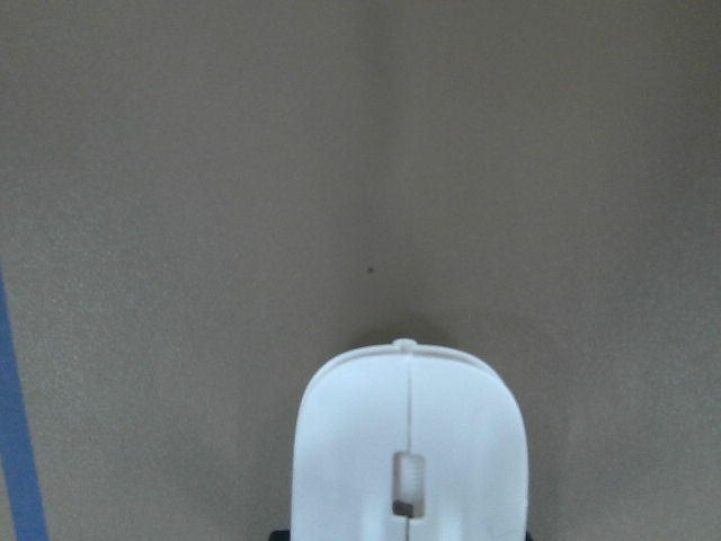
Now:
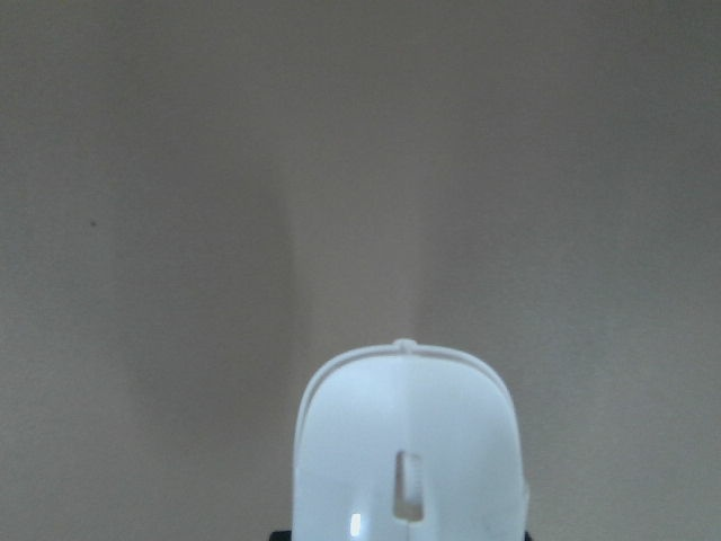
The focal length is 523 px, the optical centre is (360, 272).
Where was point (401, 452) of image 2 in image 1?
moved
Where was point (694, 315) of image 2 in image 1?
out of view
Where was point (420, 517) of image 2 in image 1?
moved
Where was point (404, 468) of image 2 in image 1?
moved
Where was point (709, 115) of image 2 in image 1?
out of view
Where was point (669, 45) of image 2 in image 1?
out of view
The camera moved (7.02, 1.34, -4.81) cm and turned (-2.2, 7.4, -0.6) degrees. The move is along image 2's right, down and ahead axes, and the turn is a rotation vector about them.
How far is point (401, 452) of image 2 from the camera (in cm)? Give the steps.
Same point in image 1: it moved, so can't triangulate
Depth: about 18.5 cm
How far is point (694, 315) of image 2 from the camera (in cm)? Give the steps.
Same point in image 1: out of view, so can't triangulate
Depth: about 22.3 cm
